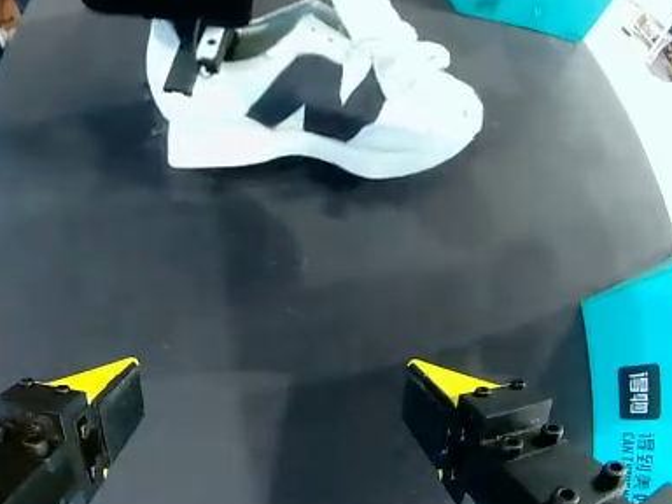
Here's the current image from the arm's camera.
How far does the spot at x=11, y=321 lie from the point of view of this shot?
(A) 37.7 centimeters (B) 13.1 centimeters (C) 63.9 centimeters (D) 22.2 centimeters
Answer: D
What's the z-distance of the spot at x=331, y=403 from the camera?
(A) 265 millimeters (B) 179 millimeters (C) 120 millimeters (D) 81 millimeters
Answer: A
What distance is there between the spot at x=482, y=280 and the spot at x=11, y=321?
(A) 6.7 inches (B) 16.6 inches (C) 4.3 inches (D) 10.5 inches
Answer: B
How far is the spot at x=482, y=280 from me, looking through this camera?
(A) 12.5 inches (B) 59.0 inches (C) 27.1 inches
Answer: A
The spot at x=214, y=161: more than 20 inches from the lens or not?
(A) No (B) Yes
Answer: A
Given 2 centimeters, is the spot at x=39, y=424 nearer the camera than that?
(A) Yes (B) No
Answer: B
